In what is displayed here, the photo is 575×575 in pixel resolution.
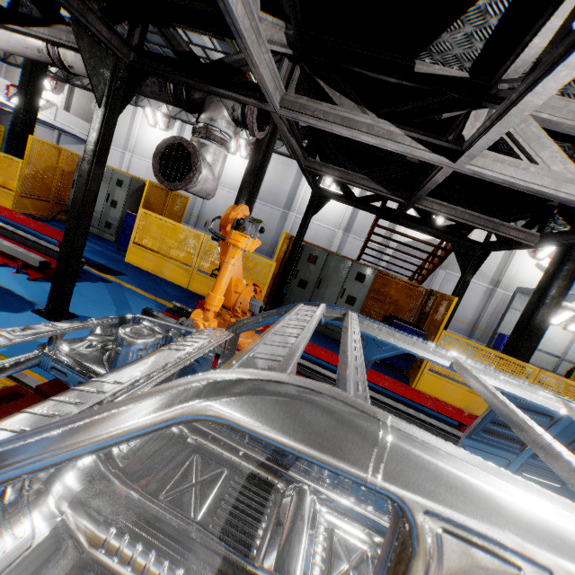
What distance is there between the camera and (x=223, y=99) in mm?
3426

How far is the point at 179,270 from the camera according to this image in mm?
7496

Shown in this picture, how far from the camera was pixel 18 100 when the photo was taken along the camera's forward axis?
922 cm

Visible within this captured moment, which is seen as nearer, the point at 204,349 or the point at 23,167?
the point at 204,349

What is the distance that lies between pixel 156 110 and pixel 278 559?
29087 millimetres

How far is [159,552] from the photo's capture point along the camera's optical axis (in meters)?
1.45

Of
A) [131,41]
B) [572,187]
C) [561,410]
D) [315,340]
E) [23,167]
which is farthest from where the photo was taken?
[23,167]

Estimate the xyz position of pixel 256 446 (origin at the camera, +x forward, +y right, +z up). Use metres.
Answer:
(2.32, -0.25, -1.29)

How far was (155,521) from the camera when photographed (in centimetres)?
156

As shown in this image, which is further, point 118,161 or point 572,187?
point 118,161

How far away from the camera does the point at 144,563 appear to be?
1.42 m

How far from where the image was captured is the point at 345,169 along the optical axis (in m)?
5.00

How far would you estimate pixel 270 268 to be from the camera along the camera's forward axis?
6977mm

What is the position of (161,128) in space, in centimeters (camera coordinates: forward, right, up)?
(2462, -1081, 1358)

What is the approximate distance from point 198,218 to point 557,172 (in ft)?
81.6

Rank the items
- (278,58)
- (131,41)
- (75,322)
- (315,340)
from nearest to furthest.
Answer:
1. (75,322)
2. (278,58)
3. (131,41)
4. (315,340)

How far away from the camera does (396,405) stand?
4363 mm

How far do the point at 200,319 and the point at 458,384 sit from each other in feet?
19.5

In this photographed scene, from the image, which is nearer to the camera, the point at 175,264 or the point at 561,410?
the point at 561,410

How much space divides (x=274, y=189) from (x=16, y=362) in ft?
75.0

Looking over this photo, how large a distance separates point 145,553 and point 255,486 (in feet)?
2.87

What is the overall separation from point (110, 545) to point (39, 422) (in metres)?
1.00

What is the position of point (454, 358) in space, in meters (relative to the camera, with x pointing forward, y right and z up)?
(1.69, 0.98, -0.42)
